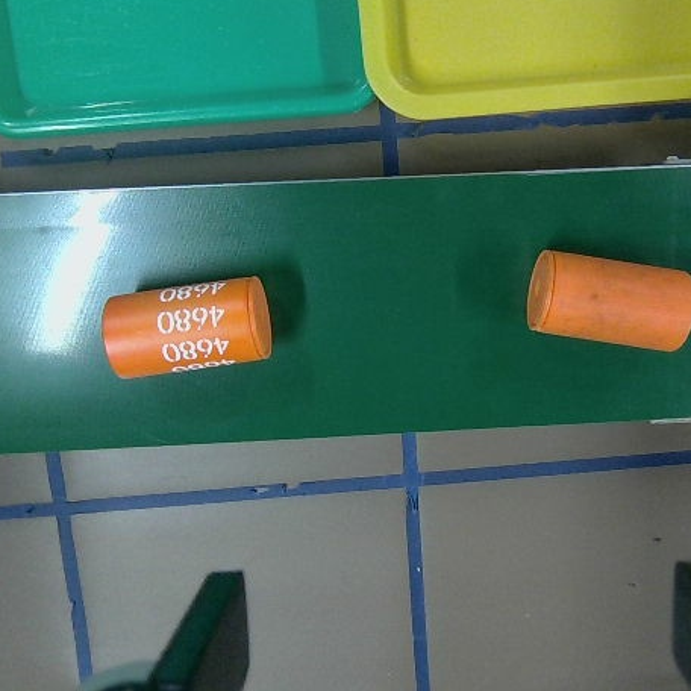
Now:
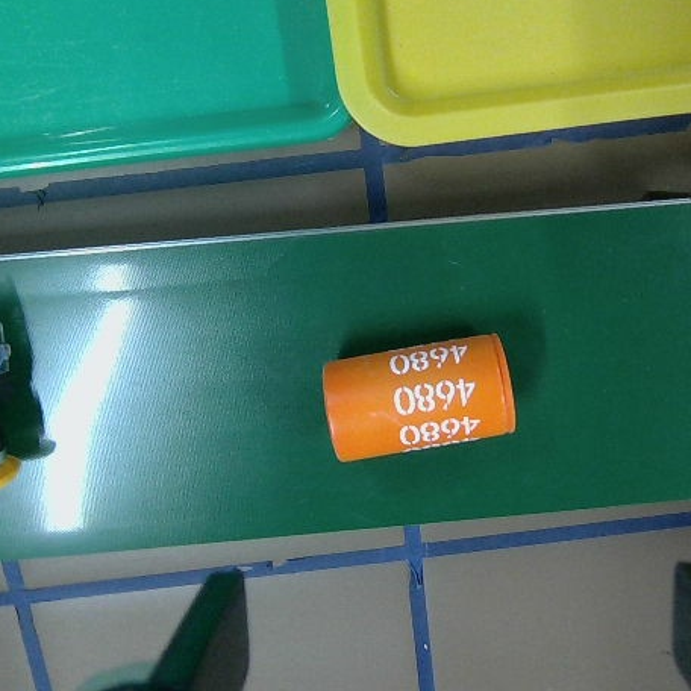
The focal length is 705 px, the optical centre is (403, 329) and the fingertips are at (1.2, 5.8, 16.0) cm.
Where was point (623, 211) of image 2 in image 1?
[578, 174]
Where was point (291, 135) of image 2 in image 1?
[321, 108]
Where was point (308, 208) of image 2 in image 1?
[331, 172]
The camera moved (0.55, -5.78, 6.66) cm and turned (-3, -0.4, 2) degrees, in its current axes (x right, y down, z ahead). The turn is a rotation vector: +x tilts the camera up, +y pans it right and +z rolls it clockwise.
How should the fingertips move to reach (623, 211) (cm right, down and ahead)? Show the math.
Match in image 1: (578, 174)
Lens distortion: small
Without the rotation = (578, 174) rotated by (3, 0.4, -2) degrees = (579, 128)
Parallax in y = 128 - 211 = -83 px
Pixels from centre = 128 - 329 = -201 px
Depth = (focal length * move down - pixels from centre * move ahead) / parallax = (705 * (-5.78) - (-201) * 6.66) / (-83) = (-4074.9 - (-1338.66)) / (-83) = -2736.24 / (-83) = 33.0 cm
Right of the camera = (x - centre x) * depth / focal length = (623 - 403) * 33.0 / 705 = 10.3 cm
Down from the camera = (y - centre y) * depth / focal length = (211 - 329) * 33.0 / 705 = -5.5 cm
Offset = (right, down, depth) - fingertips = (10.3, -5.5, 33.0) - (1.2, 5.8, 16.0) = (9.1, -11.3, 17.0) cm
Between the fingers? no
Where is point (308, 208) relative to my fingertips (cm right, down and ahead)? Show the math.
Match in image 1: (331, 172)
Lens distortion: small
Without the rotation = (331, 172) rotated by (3, 0.4, -2) degrees = (329, 135)
Parallax in y = 135 - 208 = -73 px
Pixels from centre = 135 - 329 = -194 px
Depth = (focal length * move down - pixels from centre * move ahead) / parallax = (705 * (-5.78) - (-194) * 6.66) / (-73) = (-4074.9 - (-1292.04)) / (-73) = -2782.86 / (-73) = 38.1 cm
Right of the camera = (x - centre x) * depth / focal length = (308 - 403) * 38.1 / 705 = -5.1 cm
Down from the camera = (y - centre y) * depth / focal length = (208 - 329) * 38.1 / 705 = -6.5 cm
Offset = (right, down, depth) - fingertips = (-5.1, -6.5, 38.1) - (1.2, 5.8, 16.0) = (-6.3, -12.3, 22.1) cm
Between the fingers? no
